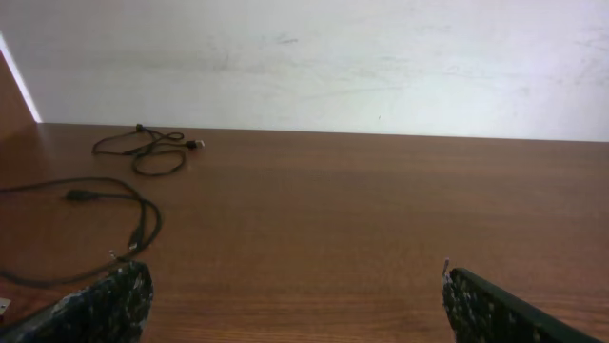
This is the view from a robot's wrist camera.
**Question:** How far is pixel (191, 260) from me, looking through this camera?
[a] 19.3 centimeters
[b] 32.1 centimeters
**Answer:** b

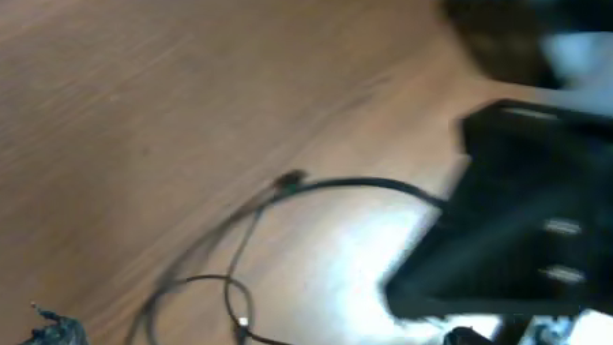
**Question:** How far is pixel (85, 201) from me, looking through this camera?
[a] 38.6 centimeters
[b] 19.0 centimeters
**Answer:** a

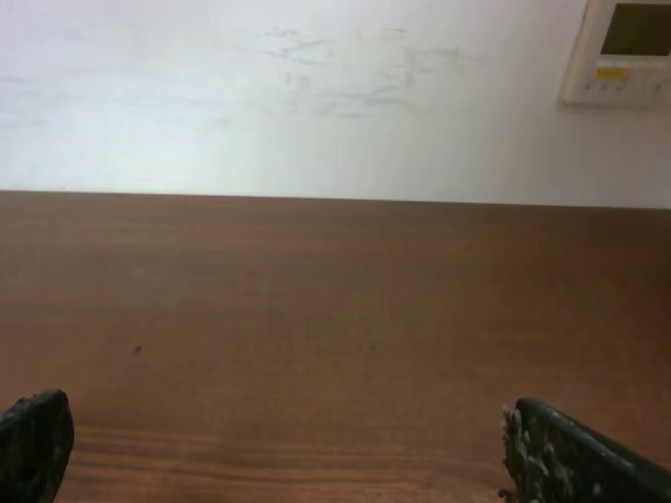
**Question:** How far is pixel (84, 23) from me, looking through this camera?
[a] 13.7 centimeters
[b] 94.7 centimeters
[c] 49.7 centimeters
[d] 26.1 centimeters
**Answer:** c

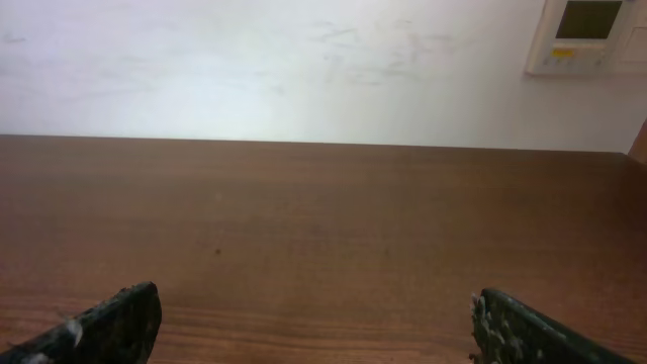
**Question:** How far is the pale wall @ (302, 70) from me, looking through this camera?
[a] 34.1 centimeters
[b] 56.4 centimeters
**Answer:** b

